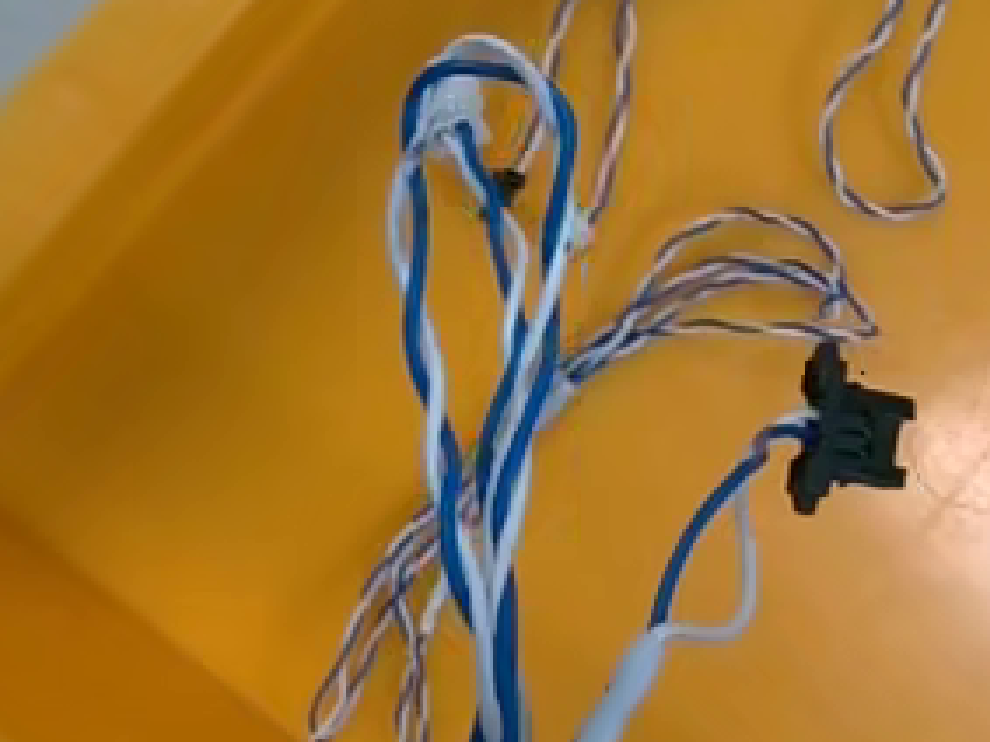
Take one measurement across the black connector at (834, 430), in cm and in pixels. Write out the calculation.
Real span ≈ 2.1 cm
Edges: (797, 425), (901, 441)
Apparent span = √((901 - 797)² + (441 - 425)²) = 105 px
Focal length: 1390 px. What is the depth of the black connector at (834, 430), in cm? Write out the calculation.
Distance = focal length × real span / apparent span = 1390 × 2.1 / 105 = 27.8 cm
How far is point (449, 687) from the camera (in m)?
0.266
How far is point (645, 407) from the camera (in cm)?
26.6
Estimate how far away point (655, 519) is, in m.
0.269
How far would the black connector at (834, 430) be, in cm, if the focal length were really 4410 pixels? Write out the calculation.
Distance = focal length × real span / apparent span = 4410 × 2.1 / 105 = 88.2 cm
